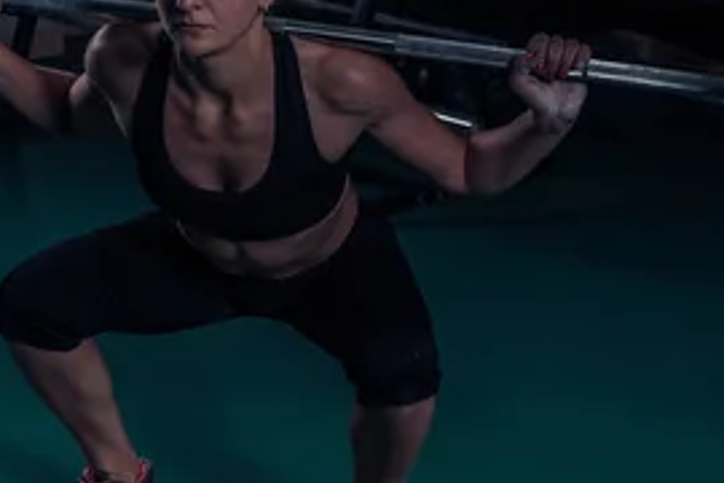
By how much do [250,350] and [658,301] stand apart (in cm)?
78

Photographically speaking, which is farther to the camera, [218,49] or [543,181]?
[543,181]

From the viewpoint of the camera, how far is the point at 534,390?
9.06 ft

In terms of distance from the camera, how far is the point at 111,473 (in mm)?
2226

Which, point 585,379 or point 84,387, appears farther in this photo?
point 585,379

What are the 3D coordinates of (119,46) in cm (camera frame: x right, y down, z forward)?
(-27, -22, 201)

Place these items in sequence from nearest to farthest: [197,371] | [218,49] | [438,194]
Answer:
[218,49]
[197,371]
[438,194]

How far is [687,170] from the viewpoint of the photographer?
408 cm

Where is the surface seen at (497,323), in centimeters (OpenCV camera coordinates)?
(23, 14, 304)

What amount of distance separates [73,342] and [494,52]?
0.62 m

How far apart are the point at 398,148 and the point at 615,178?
2.08 m

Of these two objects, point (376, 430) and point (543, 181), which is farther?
point (543, 181)

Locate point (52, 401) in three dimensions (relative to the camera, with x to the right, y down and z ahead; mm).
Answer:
(-374, 193, 2162)

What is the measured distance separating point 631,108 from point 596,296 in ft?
5.10

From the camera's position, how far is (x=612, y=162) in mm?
4121

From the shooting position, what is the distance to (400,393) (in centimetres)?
202

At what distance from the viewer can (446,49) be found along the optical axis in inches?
73.3

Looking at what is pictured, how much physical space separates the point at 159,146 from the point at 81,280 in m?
0.20

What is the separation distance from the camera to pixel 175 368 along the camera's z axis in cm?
276

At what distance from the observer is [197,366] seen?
277cm

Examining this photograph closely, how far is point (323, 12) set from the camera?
3.97 metres

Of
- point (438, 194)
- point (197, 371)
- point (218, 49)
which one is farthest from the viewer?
point (438, 194)

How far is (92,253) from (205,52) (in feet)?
1.20
